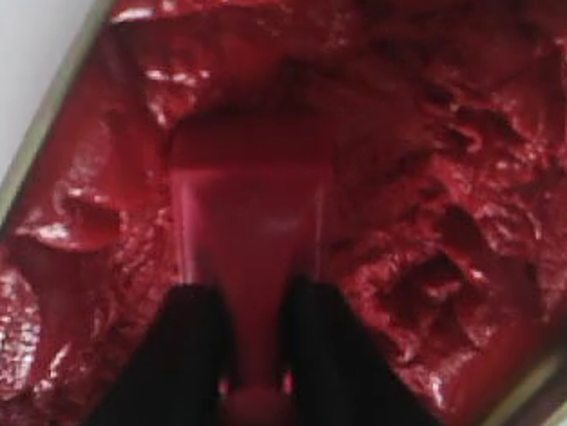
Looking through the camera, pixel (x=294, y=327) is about 0.11m away.
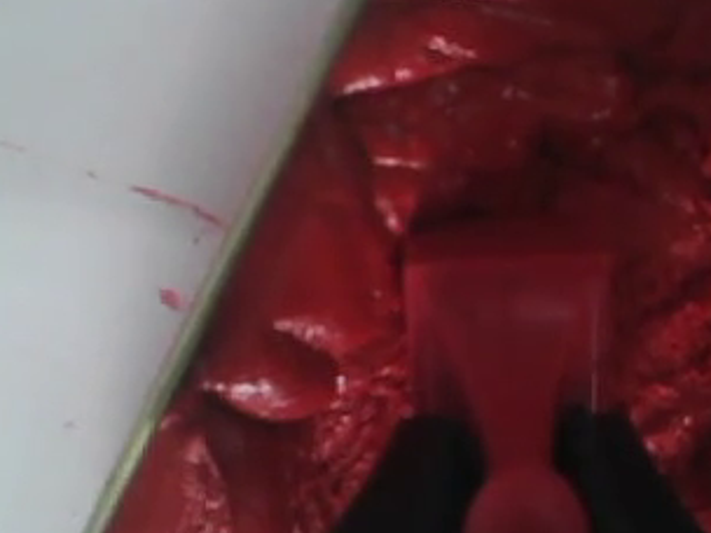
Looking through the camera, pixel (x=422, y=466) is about 0.10m away.
